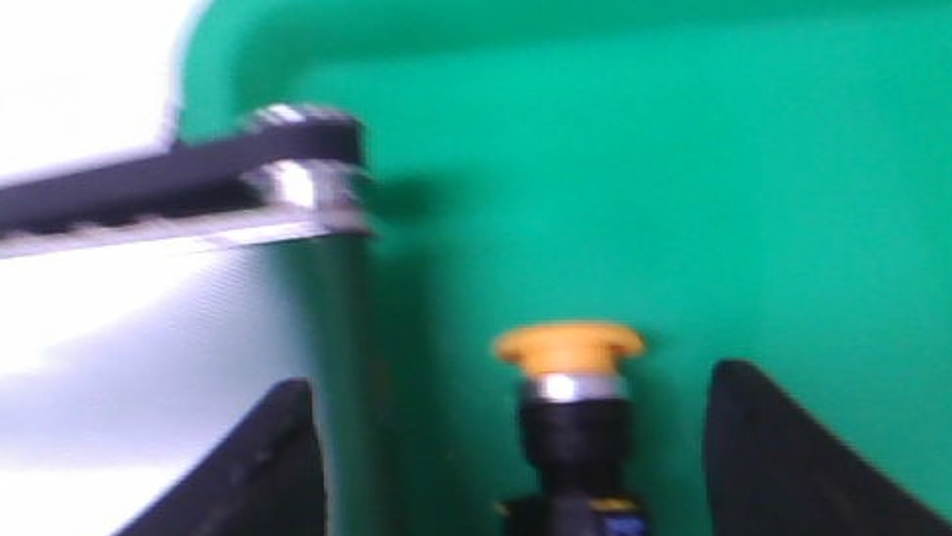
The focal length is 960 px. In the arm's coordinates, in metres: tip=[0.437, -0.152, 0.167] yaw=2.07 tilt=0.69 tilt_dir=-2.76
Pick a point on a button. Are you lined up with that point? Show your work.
Button: at (572, 489)
Going straight down, the gripper lands at: (477, 480)
Offset right in the image ≈ 0.021 m
Offset up in the image ≈ -0.003 m
Image right, in the arm's axes = (cos(yaw), sin(yaw)) = (cos(2.07), sin(2.07)) = (-0.479, 0.878)
Image up, in the arm's axes = (-sin(yaw), cos(yaw)) = (-0.878, -0.479)
Move = offset right × image right + offset up × image up = 0.021 × (-0.479, 0.878) + (-0.003) × (-0.878, -0.479) = (-0.007, 0.020) m
Target = tip + move = (0.437, -0.152) + (-0.007, 0.020) = (0.430, -0.132) m
Distance to move = √((-0.007)² + 0.020²) = 0.021 m
Lined up (within 0.02 m)? 0.021 ≥ 0.02, so no
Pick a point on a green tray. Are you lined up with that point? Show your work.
Green tray: at (866, 185)
Going straight down, the gripper lands at: (477, 480)
Offset right in the image ≈ 0.117 m
Offset up in the image ≈ 0.082 m
Image right, in the arm's axes = (cos(yaw), sin(yaw)) = (cos(2.07), sin(2.07)) = (-0.479, 0.878)
Image up, in the arm's axes = (-sin(yaw), cos(yaw)) = (-0.878, -0.479)
Move = offset right × image right + offset up × image up = 0.117 × (-0.479, 0.878) + 0.082 × (-0.878, -0.479) = (-0.128, 0.063) m
Target = tip + move = (0.437, -0.152) + (-0.128, 0.063) = (0.309, -0.089) m
Distance to move = √((-0.128)² + 0.063²) = 0.143 m
Lined up (within 0.02 m)? 0.143 ≥ 0.02, so no
